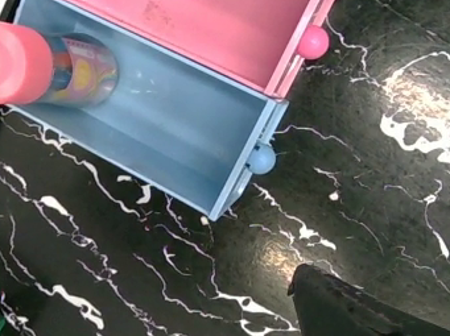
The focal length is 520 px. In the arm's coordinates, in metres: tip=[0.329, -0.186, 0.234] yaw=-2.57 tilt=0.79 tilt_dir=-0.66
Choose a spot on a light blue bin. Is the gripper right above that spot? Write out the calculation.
Light blue bin: at (180, 125)
Where the gripper would land: (252, 196)
Offset right in the image ~ -0.051 m
Offset up in the image ~ 0.048 m
Image right, in the arm's axes = (cos(yaw), sin(yaw)) = (cos(-2.57), sin(-2.57)) = (-0.841, -0.541)
Image up, in the arm's axes = (-sin(yaw), cos(yaw)) = (0.541, -0.841)
Move = offset right * image right + offset up * image up = -0.051 * (-0.841, -0.541) + 0.048 * (0.541, -0.841) = (0.069, -0.013) m
Goal = tip + move = (0.329, -0.186) + (0.069, -0.013) = (0.398, -0.199) m
Length of the move = sqrt(0.069**2 + (-0.013)**2) = 0.070 m
Lined up (within 0.02 m)? 0.070 >= 0.02, so no
